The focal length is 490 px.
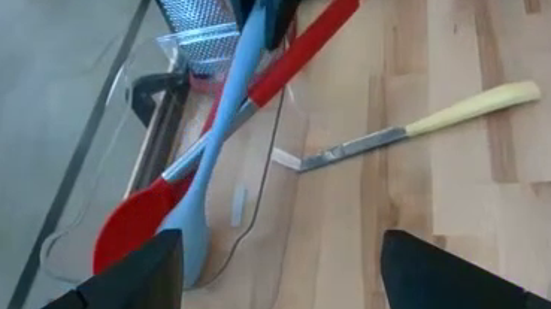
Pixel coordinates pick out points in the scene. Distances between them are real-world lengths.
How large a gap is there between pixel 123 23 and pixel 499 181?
2.368 meters

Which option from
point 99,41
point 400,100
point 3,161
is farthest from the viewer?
point 99,41

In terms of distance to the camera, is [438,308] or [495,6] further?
[495,6]

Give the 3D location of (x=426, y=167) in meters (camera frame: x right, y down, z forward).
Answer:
(0.126, 0.011, 0.416)

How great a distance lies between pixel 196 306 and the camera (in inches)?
16.20

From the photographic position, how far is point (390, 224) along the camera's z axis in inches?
15.66

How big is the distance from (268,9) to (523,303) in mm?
314

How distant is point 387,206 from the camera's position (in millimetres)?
408

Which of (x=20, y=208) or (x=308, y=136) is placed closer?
(x=308, y=136)

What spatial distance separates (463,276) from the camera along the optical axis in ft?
0.269

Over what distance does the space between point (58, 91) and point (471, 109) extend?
225.1cm

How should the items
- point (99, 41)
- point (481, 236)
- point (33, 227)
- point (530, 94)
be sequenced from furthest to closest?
point (99, 41), point (33, 227), point (530, 94), point (481, 236)

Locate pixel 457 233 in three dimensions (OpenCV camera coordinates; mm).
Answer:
(137, 60, 375)

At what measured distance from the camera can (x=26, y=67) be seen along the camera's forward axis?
2530mm

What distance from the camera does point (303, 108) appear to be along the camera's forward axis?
0.504 m

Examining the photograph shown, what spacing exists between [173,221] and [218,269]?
64 millimetres

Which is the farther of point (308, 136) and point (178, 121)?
point (178, 121)

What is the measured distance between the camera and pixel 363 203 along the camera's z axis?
0.417 meters

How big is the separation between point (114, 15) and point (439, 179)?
2441 millimetres

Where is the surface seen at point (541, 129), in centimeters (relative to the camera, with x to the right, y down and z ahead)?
(21.2, -2.0, 40.2)

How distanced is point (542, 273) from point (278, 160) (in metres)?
0.238

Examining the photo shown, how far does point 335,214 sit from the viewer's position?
0.420 m

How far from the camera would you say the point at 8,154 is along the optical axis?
215.8 centimetres
